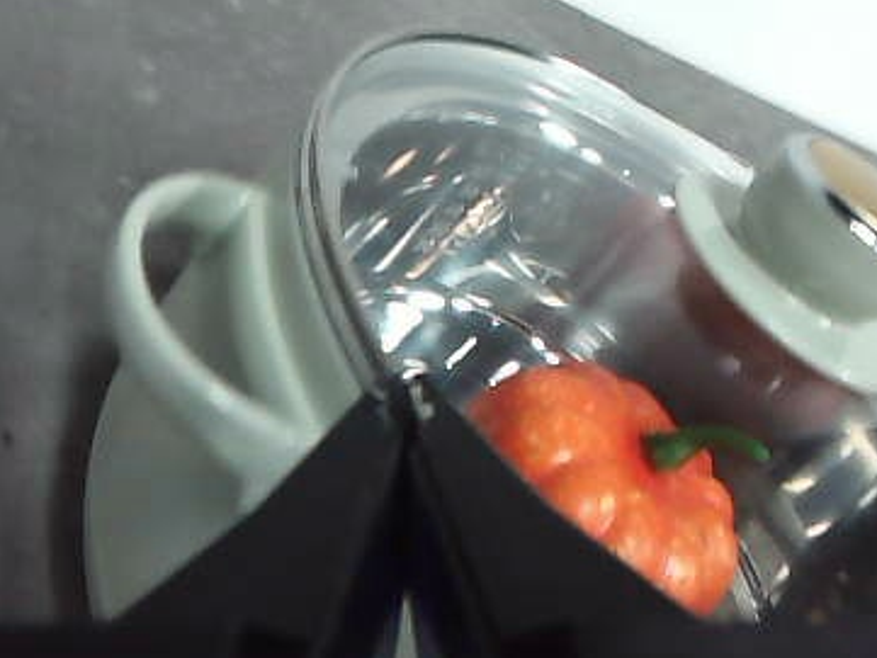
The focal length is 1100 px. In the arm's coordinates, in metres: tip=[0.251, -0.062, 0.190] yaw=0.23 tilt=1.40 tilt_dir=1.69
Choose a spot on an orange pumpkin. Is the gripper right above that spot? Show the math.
Orange pumpkin: pixel (603, 467)
Where the gripper would land: below the picture
Offset right in the picture ≈ 0.105 m
Offset up in the picture ≈ 0.104 m
Picture right, in the arm's axes = (cos(yaw), sin(yaw)) = (cos(0.23), sin(0.23)) = (0.974, 0.228)
Picture up, in the arm's axes = (-sin(yaw), cos(yaw)) = (-0.228, 0.974)
Move = offset right * picture right + offset up * picture up = 0.105 * (0.974, 0.228) + 0.104 * (-0.228, 0.974) = (0.079, 0.125) m
Target = tip + move = (0.251, -0.062) + (0.079, 0.125) = (0.330, 0.063) m
Distance to move = sqrt(0.079^2 + 0.125^2) = 0.148 m
Lined up (within 0.02 m)? 0.148 >= 0.02, so no
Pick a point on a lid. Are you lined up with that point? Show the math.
Lid: pixel (579, 239)
Where the gripper would land: below the picture
Offset right in the picture ≈ 0.117 m
Offset up in the picture ≈ 0.216 m
Picture right, in the arm's axes = (cos(yaw), sin(yaw)) = (cos(0.23), sin(0.23)) = (0.974, 0.228)
Picture up, in the arm's axes = (-sin(yaw), cos(yaw)) = (-0.228, 0.974)
Move = offset right * picture right + offset up * picture up = 0.117 * (0.974, 0.228) + 0.216 * (-0.228, 0.974) = (0.065, 0.237) m
Target = tip + move = (0.251, -0.062) + (0.065, 0.237) = (0.316, 0.175) m
Distance to move = sqrt(0.065^2 + 0.237^2) = 0.246 m
Lined up (within 0.02 m)? 0.246 >= 0.02, so no
